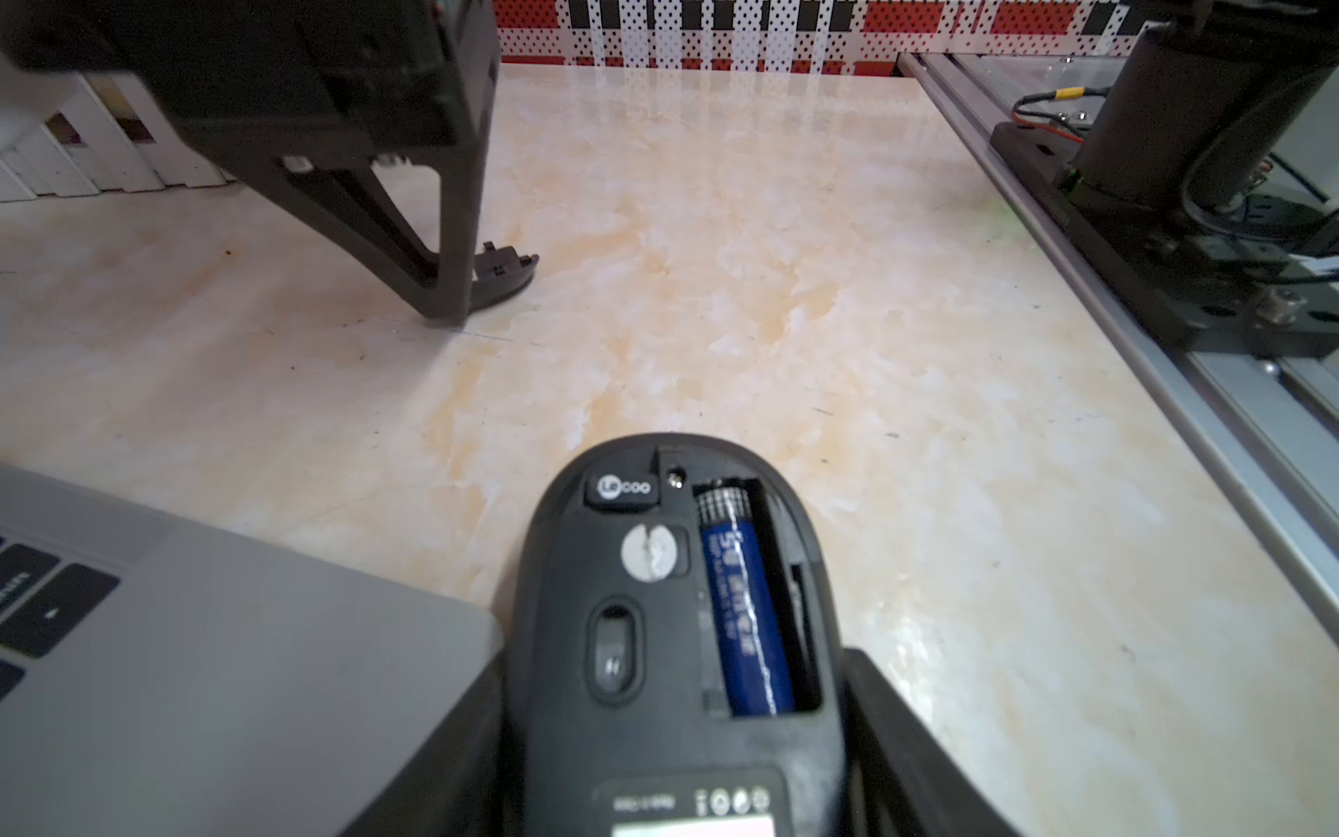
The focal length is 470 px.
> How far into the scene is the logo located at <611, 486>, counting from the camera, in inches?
3.6
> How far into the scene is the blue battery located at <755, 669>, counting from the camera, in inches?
3.0
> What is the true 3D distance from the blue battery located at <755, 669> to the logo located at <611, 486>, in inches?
1.5
